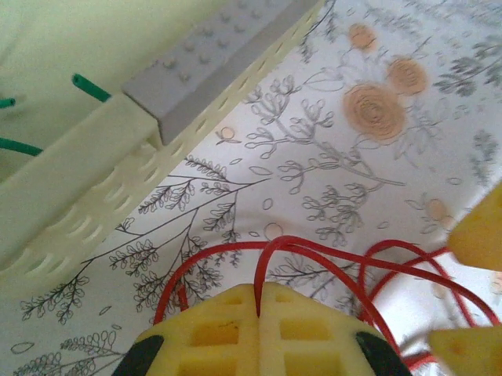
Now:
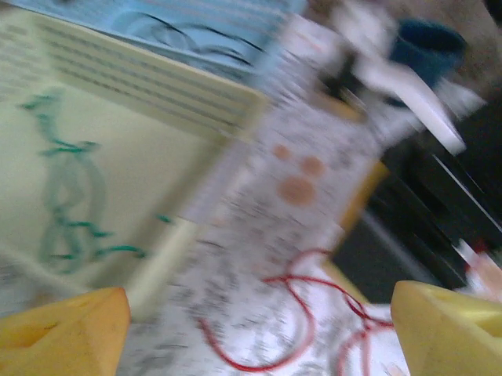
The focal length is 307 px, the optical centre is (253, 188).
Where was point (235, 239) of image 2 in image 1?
[253, 171]
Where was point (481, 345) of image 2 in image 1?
on the gripper
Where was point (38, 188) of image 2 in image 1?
out of view
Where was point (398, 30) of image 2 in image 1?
out of view
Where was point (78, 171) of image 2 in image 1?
out of view
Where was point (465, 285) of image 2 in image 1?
out of view
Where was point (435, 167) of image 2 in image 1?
moved
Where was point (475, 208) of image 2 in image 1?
out of view
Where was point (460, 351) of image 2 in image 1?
on the gripper
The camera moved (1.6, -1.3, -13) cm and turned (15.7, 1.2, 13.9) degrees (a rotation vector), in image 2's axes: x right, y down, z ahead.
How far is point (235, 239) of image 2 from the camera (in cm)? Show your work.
Match in image 1: (253, 171)
Lens distortion: small
Corrected for the turn = (253, 171) rotated by (-15.7, -1.2, -13.9) degrees = (253, 257)
Parallax in x = 253 - 235 = 18 px
Pixels from centre = 253 - 253 = 0 px
Depth = (focal length · move right - pixels from centre · move ahead) / parallax = (307 · 1.6 - 0 · (-13)) / 18 = (491.2 - 0) / 18 = 491.2 / 18 = 27.3 cm
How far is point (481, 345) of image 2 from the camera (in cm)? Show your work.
Match in image 1: it moves with the camera, so can't triangulate
Depth ≈ 5.9 cm
